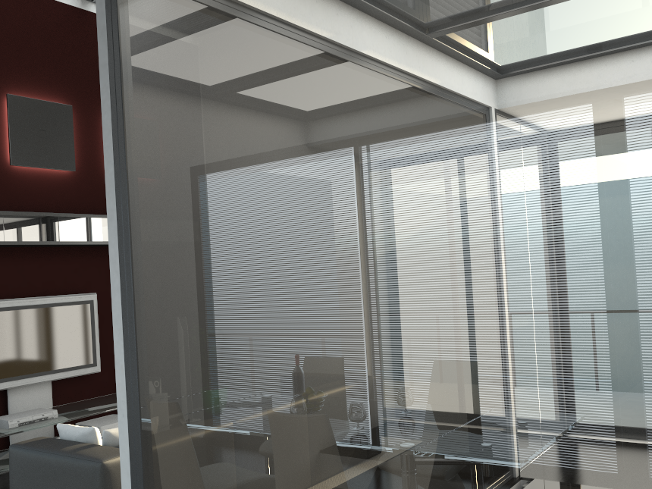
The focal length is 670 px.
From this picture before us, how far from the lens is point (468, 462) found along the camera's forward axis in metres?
1.49

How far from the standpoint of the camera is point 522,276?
1.42 m

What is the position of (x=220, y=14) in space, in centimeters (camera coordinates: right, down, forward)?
(-30, -66, 194)

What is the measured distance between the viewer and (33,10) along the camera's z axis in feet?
22.2

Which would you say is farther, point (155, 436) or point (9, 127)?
point (9, 127)

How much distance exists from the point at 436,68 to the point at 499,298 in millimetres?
539

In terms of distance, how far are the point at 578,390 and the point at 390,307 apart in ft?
1.53

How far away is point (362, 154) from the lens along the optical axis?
5.43 ft

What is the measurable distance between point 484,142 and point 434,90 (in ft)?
0.59

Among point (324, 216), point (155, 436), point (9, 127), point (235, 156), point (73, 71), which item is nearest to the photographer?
point (324, 216)

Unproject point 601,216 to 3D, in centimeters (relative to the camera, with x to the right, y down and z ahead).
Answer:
(55, -6, 132)

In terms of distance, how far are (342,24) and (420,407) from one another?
0.96m

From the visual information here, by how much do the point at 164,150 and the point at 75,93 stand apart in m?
5.56

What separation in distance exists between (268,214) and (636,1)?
1.01m

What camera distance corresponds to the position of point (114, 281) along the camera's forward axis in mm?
2228

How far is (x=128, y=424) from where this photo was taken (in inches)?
86.2

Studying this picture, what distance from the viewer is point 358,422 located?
1.66 meters

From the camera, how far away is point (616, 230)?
130 cm

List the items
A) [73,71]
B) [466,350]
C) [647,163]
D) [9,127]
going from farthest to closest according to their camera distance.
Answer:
[73,71] > [9,127] > [466,350] > [647,163]

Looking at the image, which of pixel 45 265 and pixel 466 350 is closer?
pixel 466 350

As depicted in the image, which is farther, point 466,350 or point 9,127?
point 9,127

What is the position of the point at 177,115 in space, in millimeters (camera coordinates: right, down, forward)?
(-450, -389, 2050)

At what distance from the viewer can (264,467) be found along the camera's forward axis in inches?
72.8
